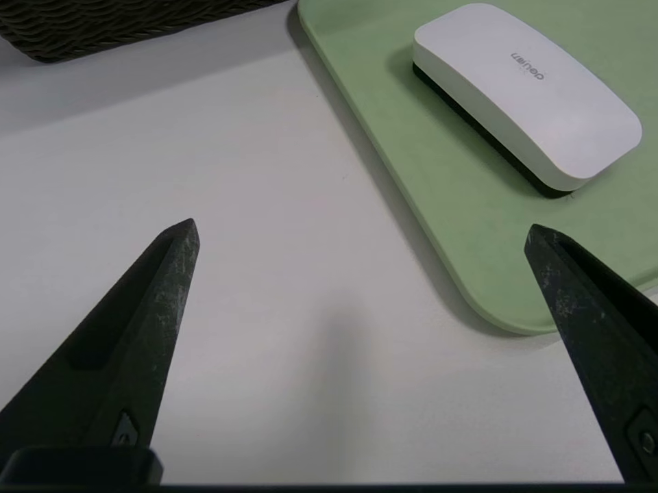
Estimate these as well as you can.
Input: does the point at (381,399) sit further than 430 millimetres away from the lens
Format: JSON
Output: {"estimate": false}
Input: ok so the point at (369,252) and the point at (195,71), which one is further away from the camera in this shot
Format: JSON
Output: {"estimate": "point at (195,71)"}
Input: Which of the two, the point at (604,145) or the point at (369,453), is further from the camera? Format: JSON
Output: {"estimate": "point at (604,145)"}
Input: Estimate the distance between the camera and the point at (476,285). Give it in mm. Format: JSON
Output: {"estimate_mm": 212}
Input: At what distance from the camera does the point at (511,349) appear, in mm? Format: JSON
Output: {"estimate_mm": 201}
